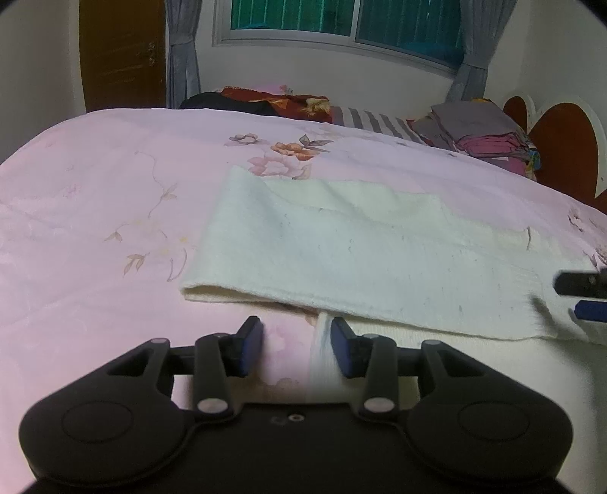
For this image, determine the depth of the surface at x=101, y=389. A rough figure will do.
Around 6 cm.
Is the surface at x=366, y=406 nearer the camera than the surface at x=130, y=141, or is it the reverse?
The surface at x=366, y=406 is closer to the camera.
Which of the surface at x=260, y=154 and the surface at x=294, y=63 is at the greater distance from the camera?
The farther one is the surface at x=294, y=63.
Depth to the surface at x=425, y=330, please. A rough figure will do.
16 cm.
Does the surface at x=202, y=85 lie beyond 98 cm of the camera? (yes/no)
Yes.
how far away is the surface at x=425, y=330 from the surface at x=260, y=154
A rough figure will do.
They're about 25 cm apart.
